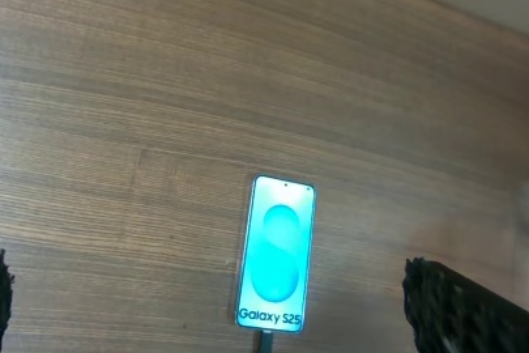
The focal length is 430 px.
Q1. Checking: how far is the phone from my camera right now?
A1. 43.1cm

